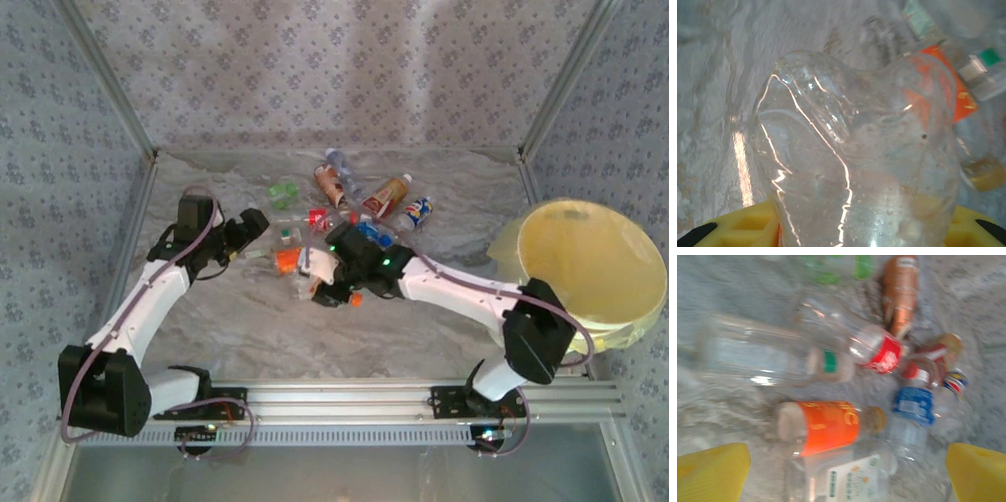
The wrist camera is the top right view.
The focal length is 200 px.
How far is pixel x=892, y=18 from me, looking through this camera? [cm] 27.7cm
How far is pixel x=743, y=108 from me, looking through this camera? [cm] 23.5cm
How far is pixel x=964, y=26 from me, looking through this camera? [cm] 28.0cm
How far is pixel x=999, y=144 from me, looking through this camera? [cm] 24.1cm
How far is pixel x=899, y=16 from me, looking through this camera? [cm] 27.8cm
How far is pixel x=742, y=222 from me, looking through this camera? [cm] 6.6cm
